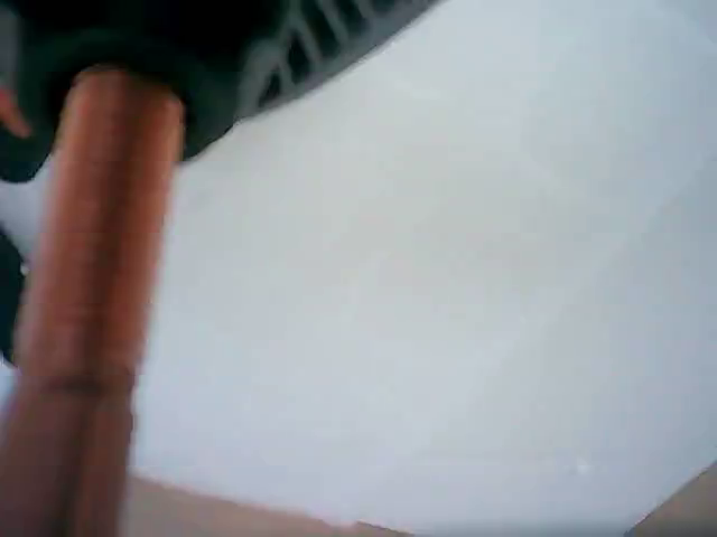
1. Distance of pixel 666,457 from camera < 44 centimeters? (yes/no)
yes
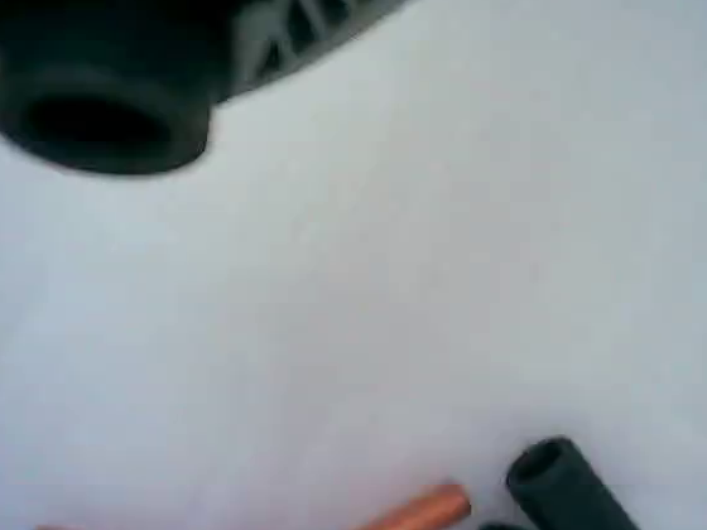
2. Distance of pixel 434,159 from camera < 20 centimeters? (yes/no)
no
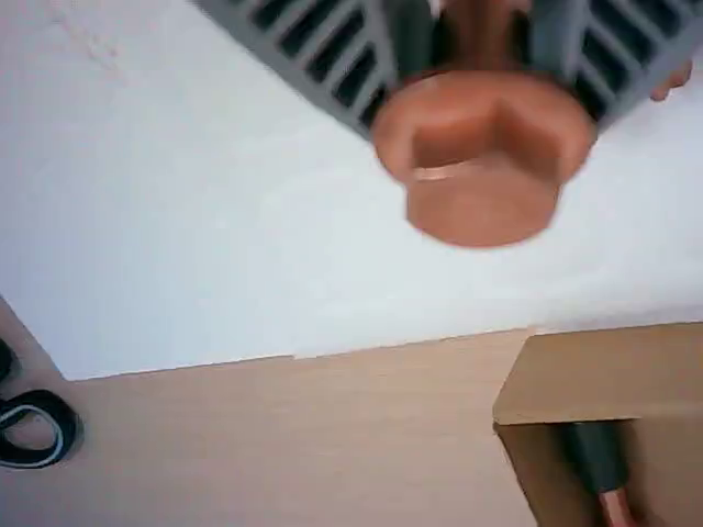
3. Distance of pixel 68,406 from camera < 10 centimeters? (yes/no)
no
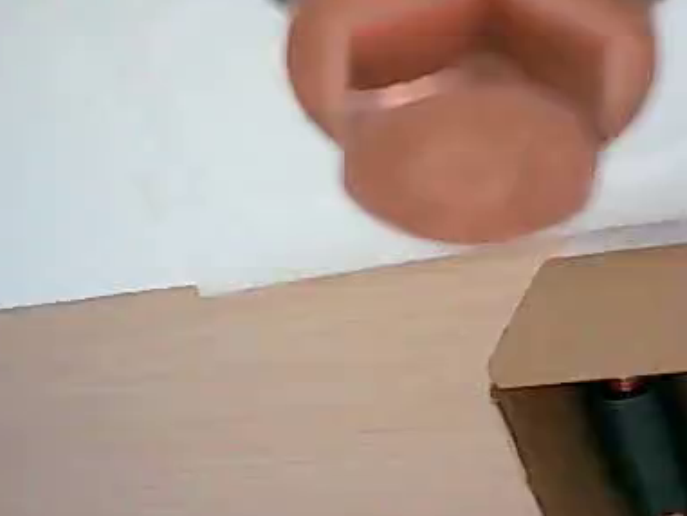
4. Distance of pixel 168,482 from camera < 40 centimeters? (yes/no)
yes
